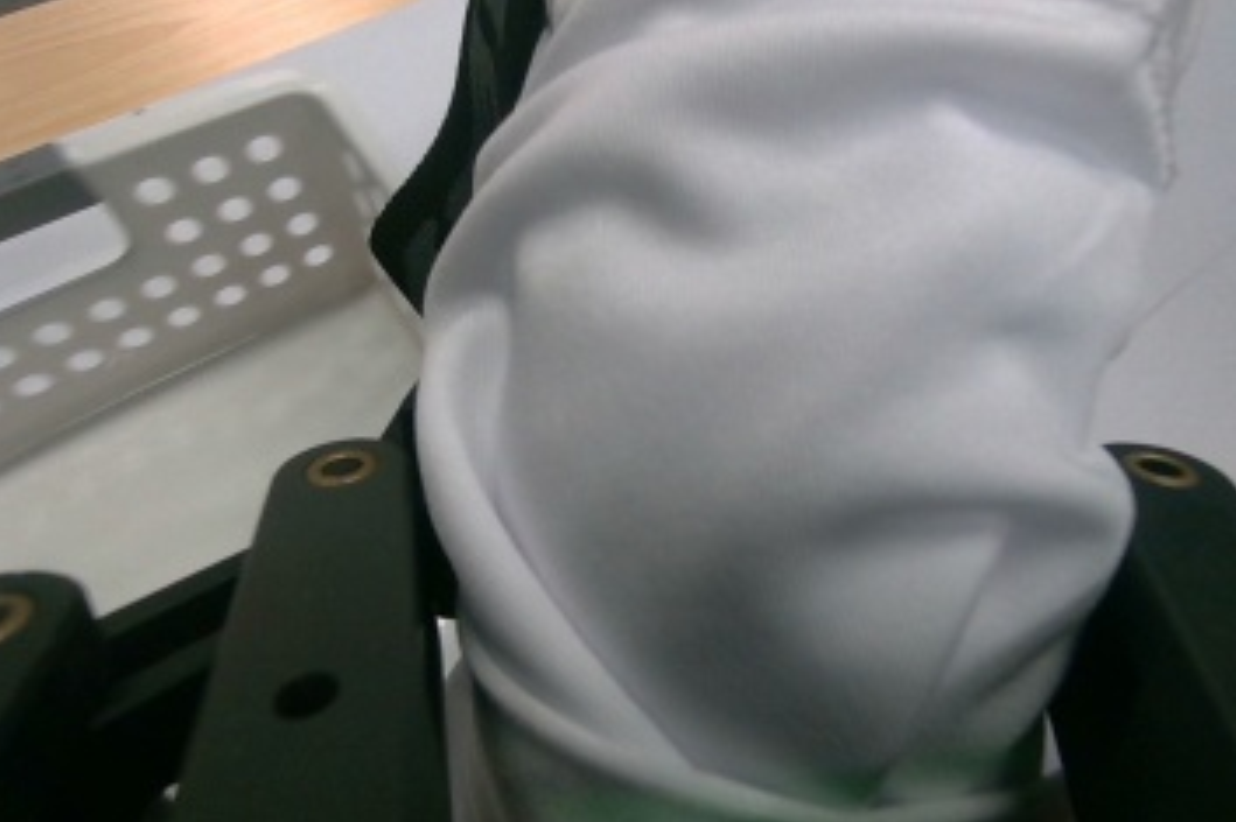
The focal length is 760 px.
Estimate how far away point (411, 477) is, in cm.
8.2
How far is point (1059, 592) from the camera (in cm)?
6.3
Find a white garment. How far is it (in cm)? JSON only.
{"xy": [779, 302], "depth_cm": 6.1}
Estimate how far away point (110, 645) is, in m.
0.068
